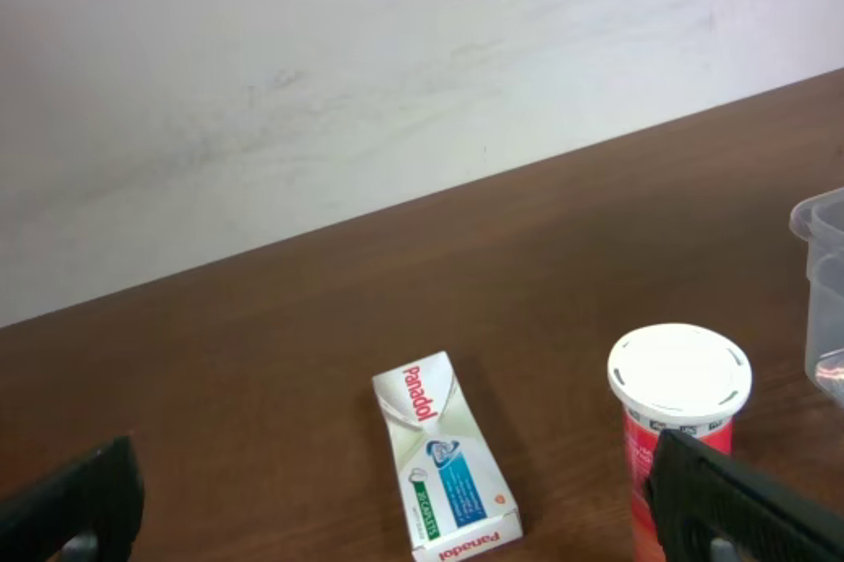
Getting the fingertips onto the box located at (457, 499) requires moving 0.027 metres right, 0.132 metres down and 0.105 metres forward.
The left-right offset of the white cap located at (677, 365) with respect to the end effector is 0.077 metres right.
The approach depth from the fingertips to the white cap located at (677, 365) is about 0.047 metres.
